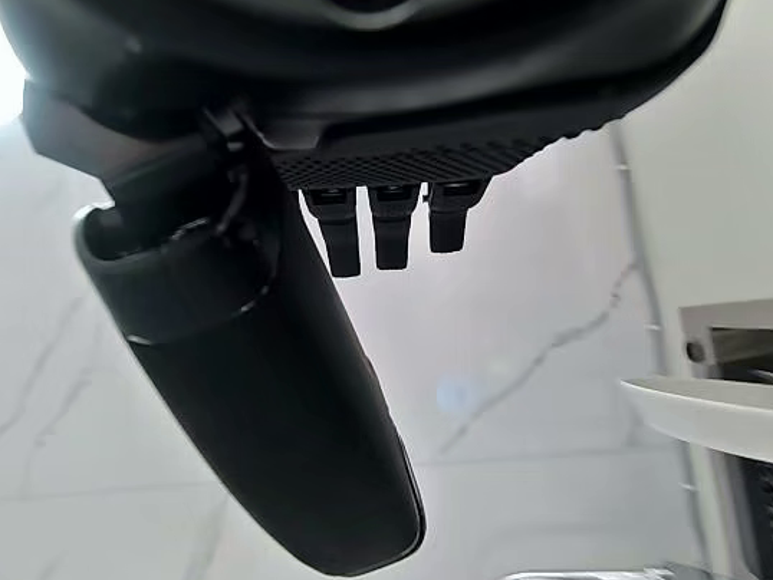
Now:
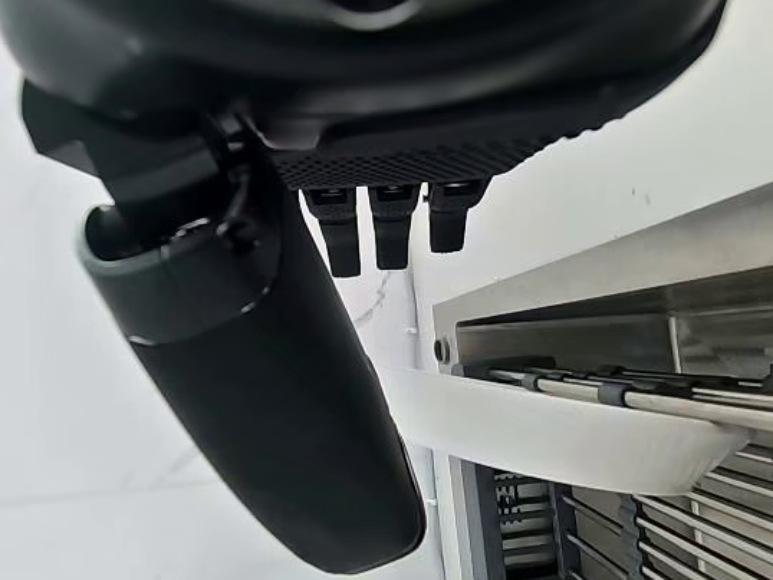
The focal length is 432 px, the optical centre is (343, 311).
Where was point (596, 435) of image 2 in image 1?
out of view
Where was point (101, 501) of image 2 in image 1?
hidden
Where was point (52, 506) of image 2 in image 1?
hidden
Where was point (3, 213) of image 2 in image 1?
hidden
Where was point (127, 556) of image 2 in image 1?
hidden
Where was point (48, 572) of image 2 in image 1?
hidden
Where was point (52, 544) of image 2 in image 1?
hidden
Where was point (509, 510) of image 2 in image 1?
out of view
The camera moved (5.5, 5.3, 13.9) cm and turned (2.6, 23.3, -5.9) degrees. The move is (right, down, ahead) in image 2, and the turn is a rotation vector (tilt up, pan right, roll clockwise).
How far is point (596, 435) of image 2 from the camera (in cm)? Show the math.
Same point in image 1: out of view, so can't triangulate
Depth ≈ 14.5 cm
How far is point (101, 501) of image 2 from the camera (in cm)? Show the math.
Same point in image 1: hidden, so can't triangulate
Depth ≈ 47.7 cm
